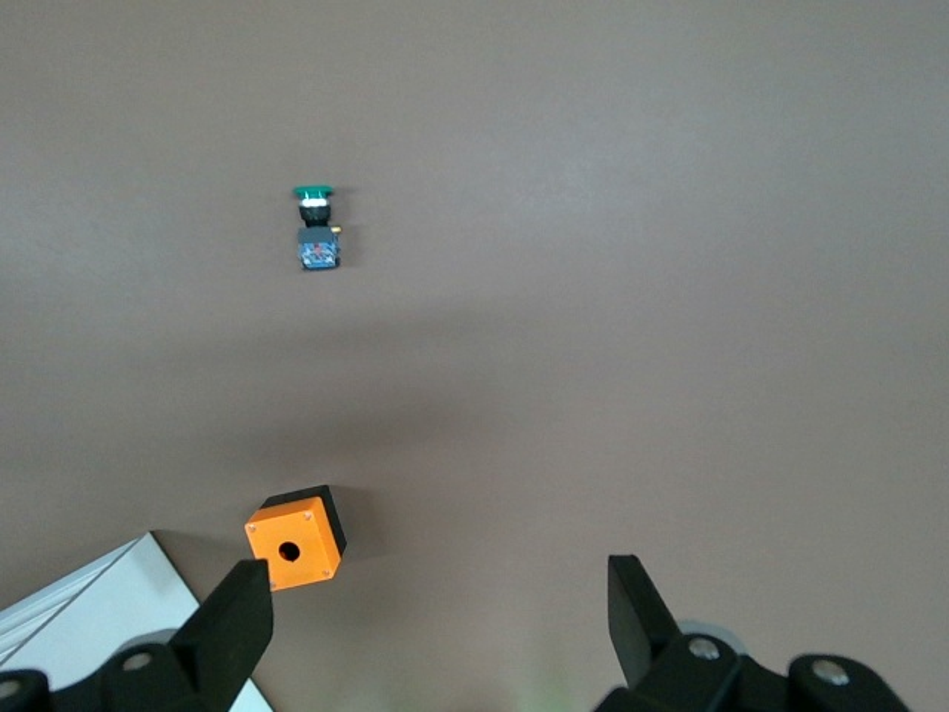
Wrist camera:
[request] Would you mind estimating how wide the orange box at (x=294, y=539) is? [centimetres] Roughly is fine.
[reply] 8 centimetres.
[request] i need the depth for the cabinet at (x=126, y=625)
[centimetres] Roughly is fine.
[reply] 54 centimetres.
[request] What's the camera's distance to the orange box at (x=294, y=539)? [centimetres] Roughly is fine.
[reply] 57 centimetres.
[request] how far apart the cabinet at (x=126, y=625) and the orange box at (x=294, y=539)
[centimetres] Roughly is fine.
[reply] 17 centimetres.
